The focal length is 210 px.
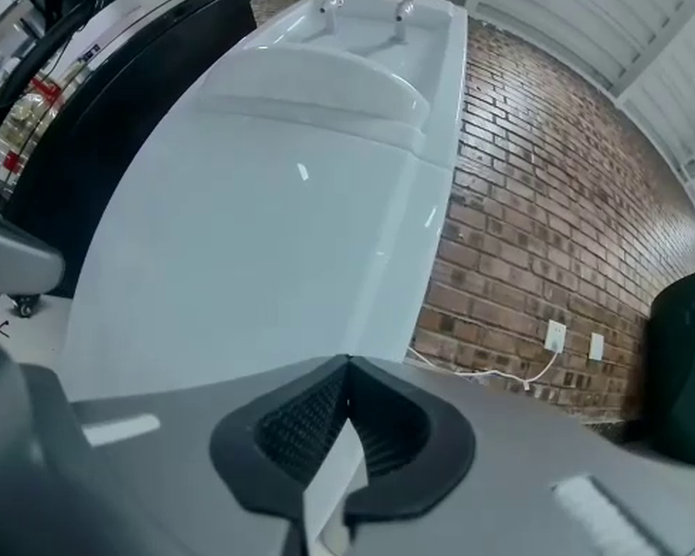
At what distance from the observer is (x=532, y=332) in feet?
1.637

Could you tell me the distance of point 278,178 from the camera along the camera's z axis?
0.127 meters

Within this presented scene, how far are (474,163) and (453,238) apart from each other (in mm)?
285

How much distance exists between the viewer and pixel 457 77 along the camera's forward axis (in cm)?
14.3

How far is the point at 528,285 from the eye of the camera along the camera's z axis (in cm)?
51.7

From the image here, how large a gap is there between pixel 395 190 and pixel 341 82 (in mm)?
93

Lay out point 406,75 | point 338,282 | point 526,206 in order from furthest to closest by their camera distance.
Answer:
point 526,206
point 406,75
point 338,282

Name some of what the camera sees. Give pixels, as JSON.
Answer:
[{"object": "brick wall", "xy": [545, 209]}]

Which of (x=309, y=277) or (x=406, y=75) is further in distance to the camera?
(x=406, y=75)

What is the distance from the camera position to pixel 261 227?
0.124 m

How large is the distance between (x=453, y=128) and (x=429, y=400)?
0.588ft

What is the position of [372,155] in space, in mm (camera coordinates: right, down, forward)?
(17, -80, 127)

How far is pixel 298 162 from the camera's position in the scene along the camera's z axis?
0.127 metres

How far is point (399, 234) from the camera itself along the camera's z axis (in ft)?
0.397

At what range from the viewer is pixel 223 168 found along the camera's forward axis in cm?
13.1

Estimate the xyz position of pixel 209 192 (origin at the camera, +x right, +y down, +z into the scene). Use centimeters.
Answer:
(-9.9, -5.9, 12.9)

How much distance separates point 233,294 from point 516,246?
709 mm

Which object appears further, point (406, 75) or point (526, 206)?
point (526, 206)
